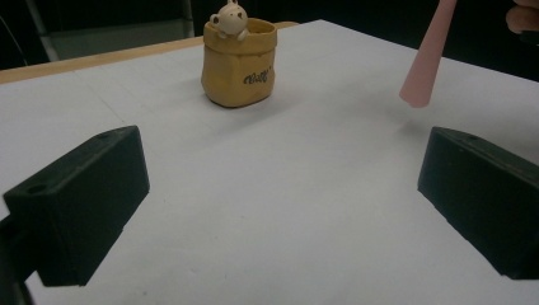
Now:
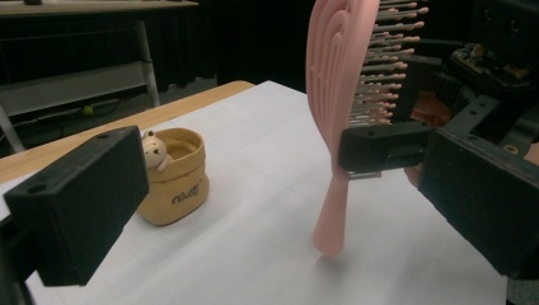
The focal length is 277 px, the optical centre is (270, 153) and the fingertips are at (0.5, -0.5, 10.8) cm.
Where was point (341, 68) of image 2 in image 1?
out of view
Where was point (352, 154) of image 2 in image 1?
out of view
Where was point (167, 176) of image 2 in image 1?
[244, 49]
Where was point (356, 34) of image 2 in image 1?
out of view
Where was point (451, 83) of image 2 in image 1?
out of view
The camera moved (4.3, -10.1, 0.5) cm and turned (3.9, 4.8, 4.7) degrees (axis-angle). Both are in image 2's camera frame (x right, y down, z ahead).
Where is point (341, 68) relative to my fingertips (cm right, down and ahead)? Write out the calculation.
Match in image 1: out of view, so can't triangulate
Estimated depth ~ 11.9 cm
Right of the camera = (x - centre x) * depth / focal length = (341 - 270) * 11.9 / 277 = 3.1 cm
Down from the camera = (y - centre y) * depth / focal length = (68 - 153) * 11.9 / 277 = -3.7 cm
From the fingertips = (right, down, depth) - fingertips = (3.1, -3.7, 11.9) - (0.5, -0.5, 10.8) = (2.6, -3.2, 1.1) cm
Would the fingertips close on that exact spot? no
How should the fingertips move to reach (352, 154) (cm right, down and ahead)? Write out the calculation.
Match in image 1: out of view, so can't triangulate
Estimated depth ~ 12.9 cm
Right of the camera = (x - centre x) * depth / focal length = (352 - 270) * 12.9 / 277 = 3.8 cm
Down from the camera = (y - centre y) * depth / focal length = (154 - 153) * 12.9 / 277 = 0.0 cm
From the fingertips = (right, down, depth) - fingertips = (3.8, 0.0, 12.9) - (0.5, -0.5, 10.8) = (3.3, 0.5, 2.1) cm
Would the fingertips close on that exact spot? no
